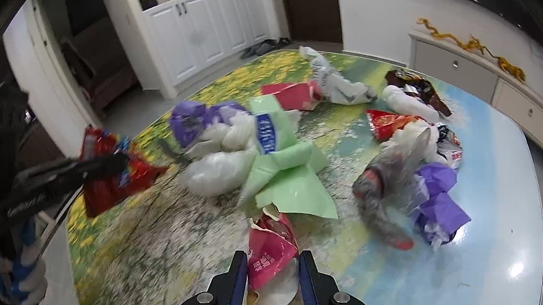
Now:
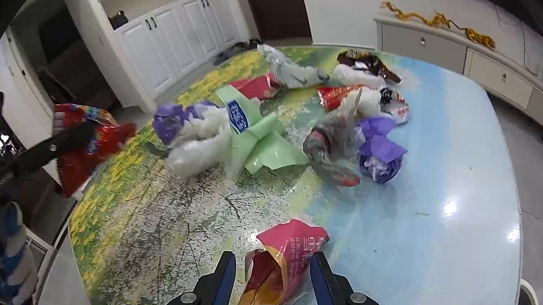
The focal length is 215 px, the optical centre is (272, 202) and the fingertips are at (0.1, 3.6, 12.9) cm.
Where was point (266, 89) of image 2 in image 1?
[307, 100]
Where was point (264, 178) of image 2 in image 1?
[300, 218]
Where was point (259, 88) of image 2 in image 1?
[298, 97]
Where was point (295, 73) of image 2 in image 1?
[341, 86]
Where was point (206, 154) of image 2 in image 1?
[231, 172]
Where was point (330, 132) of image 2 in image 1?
[387, 175]
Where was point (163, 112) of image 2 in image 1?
[184, 111]
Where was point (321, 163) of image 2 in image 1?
[376, 218]
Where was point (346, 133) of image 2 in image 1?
[402, 179]
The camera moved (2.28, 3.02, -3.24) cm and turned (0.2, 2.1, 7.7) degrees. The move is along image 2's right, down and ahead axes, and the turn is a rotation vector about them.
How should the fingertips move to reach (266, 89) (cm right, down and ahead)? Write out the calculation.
In image 1: (307, 100)
Lens distortion: too large to triangulate
Estimated depth ≈ 25.2 cm
Right of the camera ≈ -0.7 cm
Down from the camera ≈ -14.8 cm
Offset = (right, down, depth) - fingertips = (-0.7, -14.8, 25.2) - (0.1, 3.6, 12.9) = (-0.8, -18.4, 12.3) cm
Between the fingers? no
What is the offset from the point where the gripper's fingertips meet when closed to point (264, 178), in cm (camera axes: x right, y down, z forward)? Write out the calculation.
In image 1: (300, 218)
Lens distortion: small
Without the rotation = (300, 218) rotated by (-0.2, -2.1, -7.7) degrees = (294, 215)
Shift in y = 215 - 178 = 37 px
Pixels from centre = 215 - 202 = 13 px
Depth = (focal length · move down - pixels from centre · move ahead) / shift = (215 · 3.02 - 13 · (-3.24)) / 37 = (649.3 - (-42.12)) / 37 = 691.42 / 37 = 18.7 cm
Right of the camera = (x - centre x) · depth / focal length = (264 - 272) · 18.7 / 215 = -0.7 cm
Down from the camera = (y - centre y) · depth / focal length = (178 - 202) · 18.7 / 215 = -2.1 cm
Offset = (right, down, depth) - fingertips = (-0.7, -2.1, 18.7) - (0.1, 3.6, 12.9) = (-0.8, -5.7, 5.8) cm
Between the fingers? no
